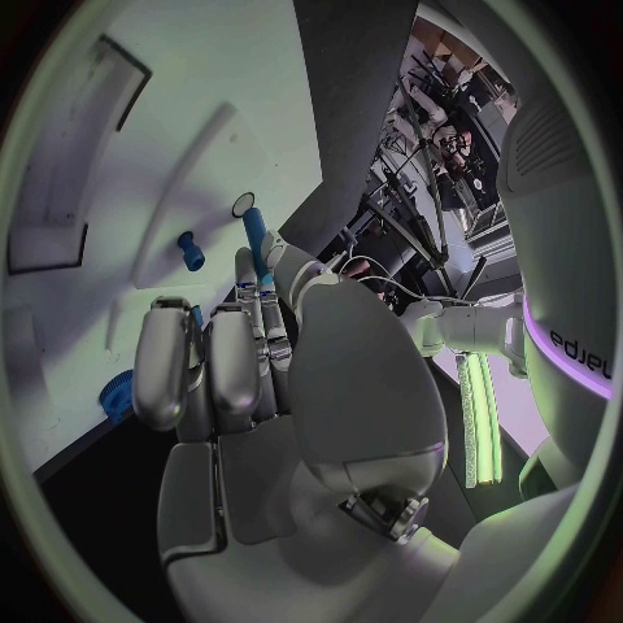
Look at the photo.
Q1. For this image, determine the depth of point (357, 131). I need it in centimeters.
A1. 17.6 centimeters

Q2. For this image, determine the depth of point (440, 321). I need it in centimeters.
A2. 36.1 centimeters

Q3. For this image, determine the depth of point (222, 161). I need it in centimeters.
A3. 8.6 centimeters

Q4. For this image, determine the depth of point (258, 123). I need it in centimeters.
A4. 8.5 centimeters

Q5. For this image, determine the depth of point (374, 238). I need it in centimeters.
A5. 139.7 centimeters

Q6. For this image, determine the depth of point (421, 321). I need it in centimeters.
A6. 38.5 centimeters

